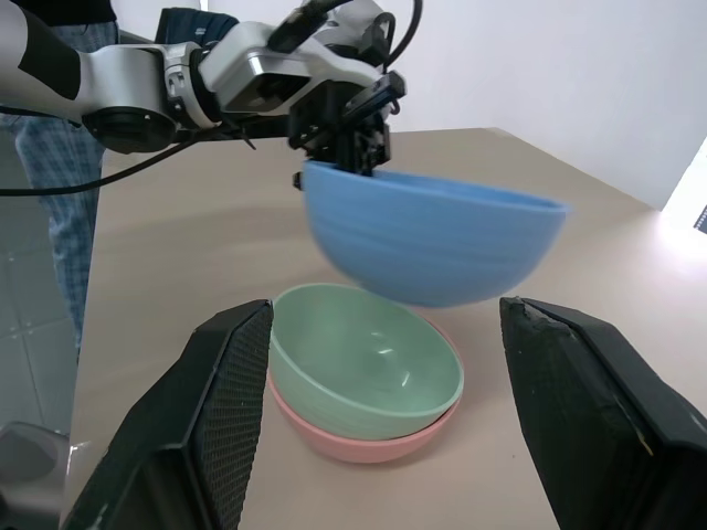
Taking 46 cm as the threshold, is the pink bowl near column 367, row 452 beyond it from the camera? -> nope
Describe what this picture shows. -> A robot arm holds a blue bowl above a green bowl nested in a pink one on a beige table, with two black gripper fingers in the foreground.
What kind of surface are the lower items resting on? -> A plain beige tabletop
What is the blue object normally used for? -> Holding food
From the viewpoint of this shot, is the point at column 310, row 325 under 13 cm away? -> nope
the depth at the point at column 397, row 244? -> 20.9 cm
